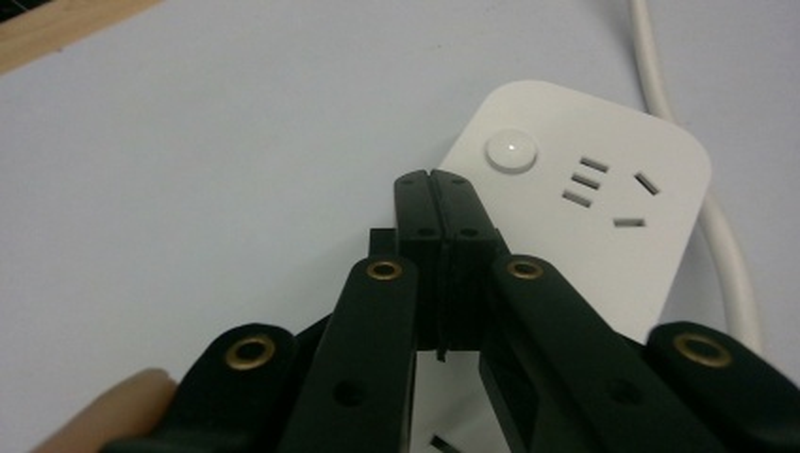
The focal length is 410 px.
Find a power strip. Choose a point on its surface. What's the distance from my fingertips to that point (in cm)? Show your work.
Where the fingertips would meet: at (436, 234), depth ≈ 11.2 cm
Power strip: at (604, 202), depth ≈ 11.3 cm
Forward = object depth − fingertip depth = 11.3 − 11.2 = 0.1 cm
Right of the fingertips ≈ 4.7 cm
Down from the fingertips ≈ -0.9 cm
Total distance = √(forward² + right² + down²) = √(0.1² + 4.7² + (-0.9)²) = 4.8 cm
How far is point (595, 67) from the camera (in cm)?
17.7
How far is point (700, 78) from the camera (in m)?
0.167
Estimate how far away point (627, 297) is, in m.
0.100
